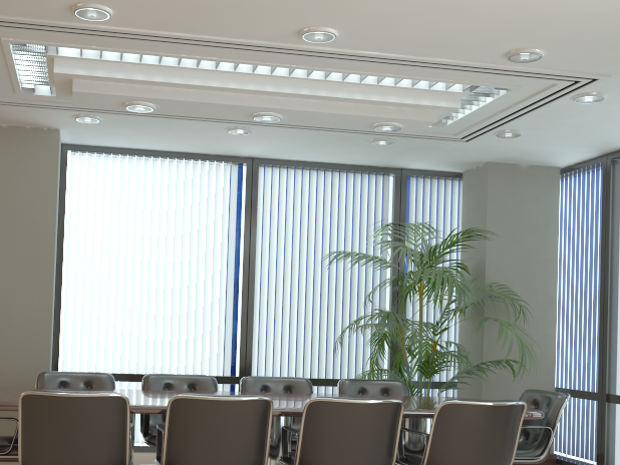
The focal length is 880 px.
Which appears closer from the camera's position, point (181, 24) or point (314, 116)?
point (181, 24)

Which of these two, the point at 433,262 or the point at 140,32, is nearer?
the point at 140,32

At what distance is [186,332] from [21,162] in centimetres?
235

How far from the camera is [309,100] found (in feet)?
21.4

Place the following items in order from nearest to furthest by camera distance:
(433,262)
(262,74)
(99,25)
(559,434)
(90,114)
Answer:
(99,25), (262,74), (90,114), (433,262), (559,434)

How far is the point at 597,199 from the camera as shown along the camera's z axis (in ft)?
29.6

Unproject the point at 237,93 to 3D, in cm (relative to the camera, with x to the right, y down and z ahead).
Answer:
(-52, -99, 640)

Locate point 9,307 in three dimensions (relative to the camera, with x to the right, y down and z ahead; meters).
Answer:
(-2.71, 0.67, 7.80)

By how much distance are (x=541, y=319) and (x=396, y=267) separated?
5.35ft

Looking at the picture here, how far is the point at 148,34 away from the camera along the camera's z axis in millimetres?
5435

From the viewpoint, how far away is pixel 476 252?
926cm

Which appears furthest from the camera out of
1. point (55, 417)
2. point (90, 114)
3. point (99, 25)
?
point (90, 114)

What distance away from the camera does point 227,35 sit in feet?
18.0

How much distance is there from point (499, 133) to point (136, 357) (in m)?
4.07

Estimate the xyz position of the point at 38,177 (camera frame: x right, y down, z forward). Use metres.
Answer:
(-2.47, -0.50, 7.99)

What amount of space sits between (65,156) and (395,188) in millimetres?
3447

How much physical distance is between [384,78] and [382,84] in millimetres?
46

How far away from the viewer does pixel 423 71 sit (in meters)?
6.15

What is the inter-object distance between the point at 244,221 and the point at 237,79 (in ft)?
9.83

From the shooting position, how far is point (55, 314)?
28.0 ft

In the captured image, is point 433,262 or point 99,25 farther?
point 433,262

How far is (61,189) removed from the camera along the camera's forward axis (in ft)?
28.4

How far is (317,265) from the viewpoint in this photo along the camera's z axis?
9360 millimetres
